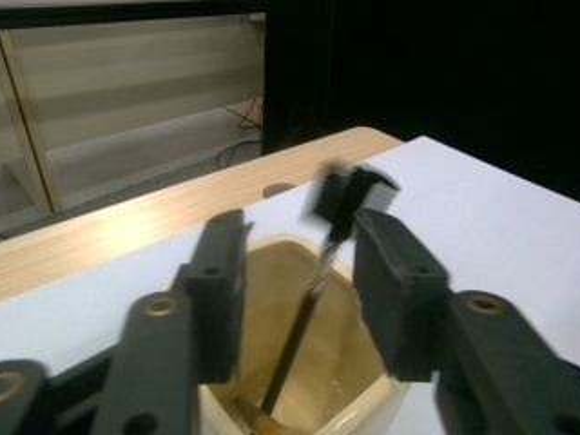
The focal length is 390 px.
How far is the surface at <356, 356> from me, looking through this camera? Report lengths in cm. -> 17.7 centimetres.
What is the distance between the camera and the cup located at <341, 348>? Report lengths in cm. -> 18.4 centimetres.
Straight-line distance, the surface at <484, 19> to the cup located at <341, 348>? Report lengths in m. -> 1.026 metres.
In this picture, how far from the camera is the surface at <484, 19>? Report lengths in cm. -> 94.9 centimetres.
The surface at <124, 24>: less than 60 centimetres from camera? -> No.
